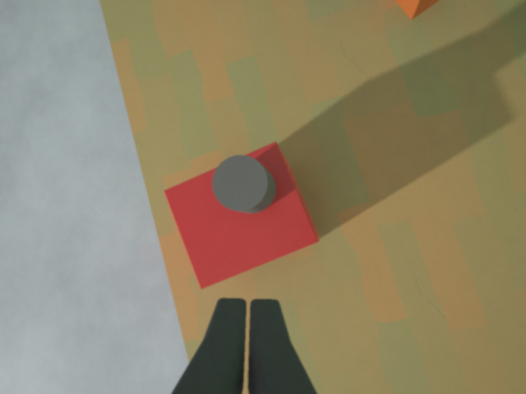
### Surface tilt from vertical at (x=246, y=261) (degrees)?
approx. 90 deg

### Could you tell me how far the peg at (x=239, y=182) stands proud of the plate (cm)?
approx. 3.2cm

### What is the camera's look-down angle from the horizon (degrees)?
approx. 80 deg

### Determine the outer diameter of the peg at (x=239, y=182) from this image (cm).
approx. 2.6cm

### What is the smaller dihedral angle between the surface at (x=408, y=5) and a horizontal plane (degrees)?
approx. 90 deg

